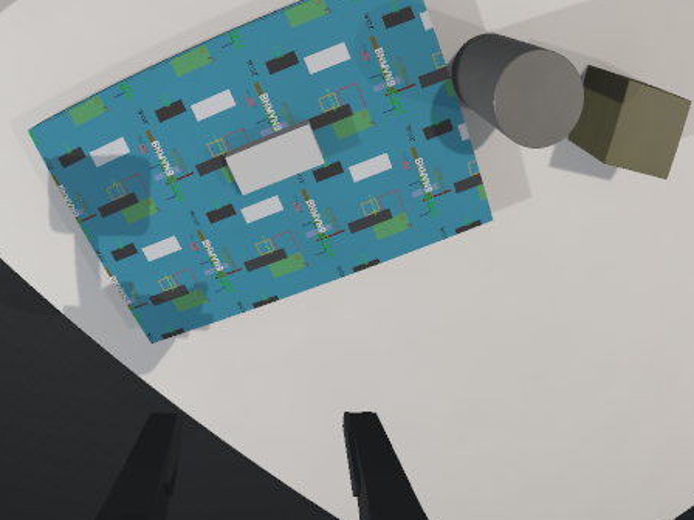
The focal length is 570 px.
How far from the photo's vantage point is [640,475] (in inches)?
20.75

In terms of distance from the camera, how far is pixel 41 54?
290mm

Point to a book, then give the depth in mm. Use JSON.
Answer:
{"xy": [242, 93], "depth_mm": 300}

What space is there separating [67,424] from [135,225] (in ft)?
5.043

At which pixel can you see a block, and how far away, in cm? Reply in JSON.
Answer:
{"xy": [274, 157], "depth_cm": 30.7}

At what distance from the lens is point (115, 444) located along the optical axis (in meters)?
1.623

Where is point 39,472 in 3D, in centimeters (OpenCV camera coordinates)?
(-102.7, 75.2, 167.5)

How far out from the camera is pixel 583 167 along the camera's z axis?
1.178 feet

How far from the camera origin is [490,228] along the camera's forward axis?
14.67 inches

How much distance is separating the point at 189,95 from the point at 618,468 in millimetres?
520

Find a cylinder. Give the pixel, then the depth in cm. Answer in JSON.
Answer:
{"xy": [519, 88], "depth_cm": 25.5}

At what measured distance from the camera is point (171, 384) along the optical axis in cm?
41.0

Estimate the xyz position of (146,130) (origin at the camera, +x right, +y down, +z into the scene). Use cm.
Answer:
(-11.3, -7.3, 30.4)

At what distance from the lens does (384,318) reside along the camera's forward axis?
397 millimetres

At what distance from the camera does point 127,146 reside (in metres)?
0.307

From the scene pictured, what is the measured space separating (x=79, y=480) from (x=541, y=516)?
1668 millimetres
